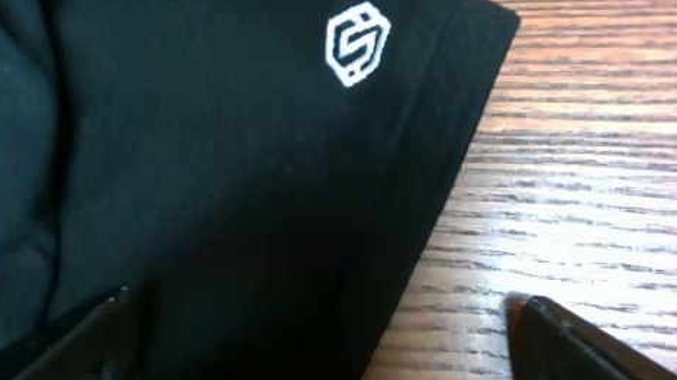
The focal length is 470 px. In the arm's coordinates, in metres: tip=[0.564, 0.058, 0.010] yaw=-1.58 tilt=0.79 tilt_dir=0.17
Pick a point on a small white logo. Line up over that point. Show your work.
Small white logo: at (355, 42)
Going straight down, the gripper lands at: (333, 313)
Offset right in the image ≈ 0.006 m
Offset up in the image ≈ 0.062 m
Image right, in the arm's axes = (cos(yaw), sin(yaw)) = (cos(-1.58), sin(-1.58)) = (-0.009, -1.000)
Image up, in the arm's axes = (-sin(yaw), cos(yaw)) = (1.000, -0.009)
Move = offset right * image right + offset up * image up = 0.006 * (-0.009, -1.000) + 0.062 * (1.000, -0.009) = (0.062, -0.007) m
Target = tip + move = (0.564, 0.058) + (0.062, -0.007) = (0.626, 0.051) m
Length of the move = sqrt(0.062^2 + (-0.007)^2) = 0.062 m
Lined up before moving (within 0.02 m)? 0.062 >= 0.02, so no
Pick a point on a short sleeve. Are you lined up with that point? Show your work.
Short sleeve: at (302, 134)
Going straight down, the gripper lands at: (333, 313)
Offset right in the image ≈ -0.006 m
Offset up in the image ≈ 0.039 m
Image right, in the arm's axes = (cos(yaw), sin(yaw)) = (cos(-1.58), sin(-1.58)) = (-0.009, -1.000)
Image up, in the arm's axes = (-sin(yaw), cos(yaw)) = (1.000, -0.009)
Move = offset right * image right + offset up * image up = -0.006 * (-0.009, -1.000) + 0.039 * (1.000, -0.009) = (0.039, 0.006) m
Target = tip + move = (0.564, 0.058) + (0.039, 0.006) = (0.603, 0.064) m
Length of the move = sqrt(0.039^2 + 0.006^2) = 0.039 m
Lined up (within 0.02 m)? 0.039 >= 0.02, so no
